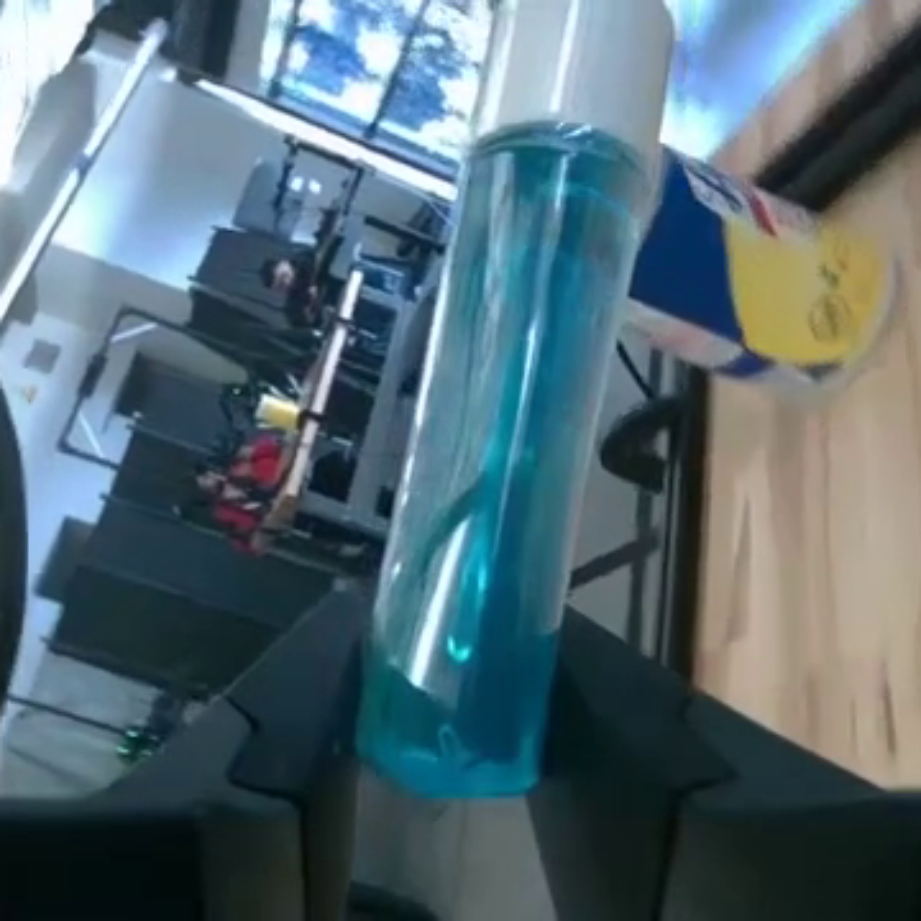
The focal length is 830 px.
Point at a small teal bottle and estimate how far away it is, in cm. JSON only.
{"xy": [556, 182], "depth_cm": 8.2}
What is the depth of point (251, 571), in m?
3.923
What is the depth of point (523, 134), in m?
0.086
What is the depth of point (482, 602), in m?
0.075
